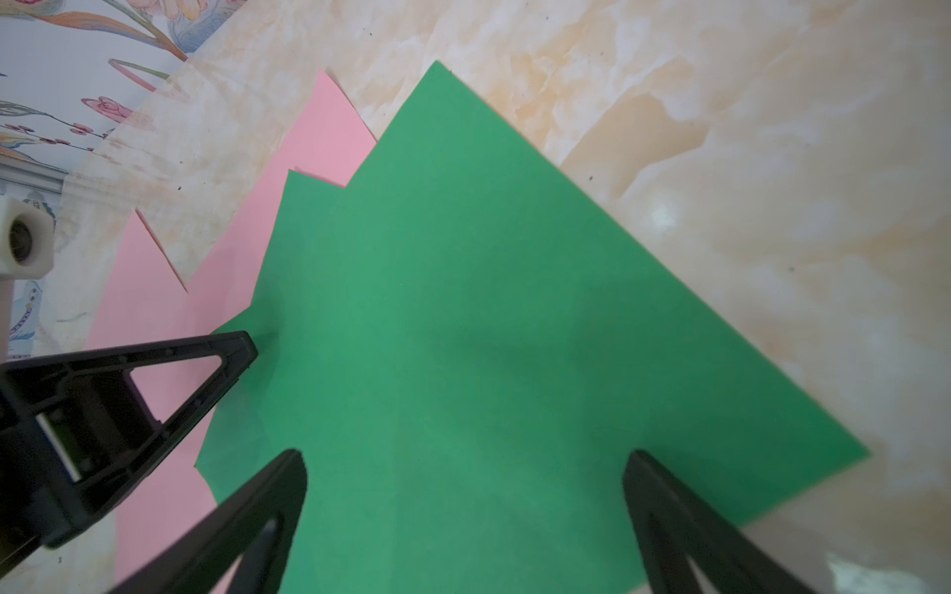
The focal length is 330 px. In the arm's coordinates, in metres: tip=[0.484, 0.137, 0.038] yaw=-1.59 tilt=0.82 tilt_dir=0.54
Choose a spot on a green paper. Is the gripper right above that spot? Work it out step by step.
Green paper: at (483, 347)
Going straight down, the gripper lands at: (501, 454)
Gap right in the image ≈ -0.006 m
Gap up in the image ≈ 0.035 m
Image right, in the arm's axes = (cos(yaw), sin(yaw)) = (cos(-1.59), sin(-1.59)) = (-0.019, -1.000)
Image up, in the arm's axes = (-sin(yaw), cos(yaw)) = (1.000, -0.019)
Move = gap right * image right + gap up * image up = -0.006 * (-0.019, -1.000) + 0.035 * (1.000, -0.019) = (0.035, 0.005) m
Target = tip + move = (0.484, 0.137) + (0.035, 0.005) = (0.519, 0.142) m
Length of the move = sqrt(0.035^2 + 0.005^2) = 0.035 m
Lined up (within 0.02 m)? 0.035 >= 0.02, so no
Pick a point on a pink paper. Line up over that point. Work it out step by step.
Pink paper: at (146, 306)
Going straight down, the gripper lands at: (501, 454)
Gap right in the image ≈ -0.335 m
Gap up in the image ≈ 0.071 m
Image right, in the arm's axes = (cos(yaw), sin(yaw)) = (cos(-1.59), sin(-1.59)) = (-0.019, -1.000)
Image up, in the arm's axes = (-sin(yaw), cos(yaw)) = (1.000, -0.019)
Move = gap right * image right + gap up * image up = -0.335 * (-0.019, -1.000) + 0.071 * (1.000, -0.019) = (0.077, 0.334) m
Target = tip + move = (0.484, 0.137) + (0.077, 0.334) = (0.561, 0.471) m
Length of the move = sqrt(0.077^2 + 0.334^2) = 0.343 m
Lined up already (within 0.02 m)? 0.343 >= 0.02, so no
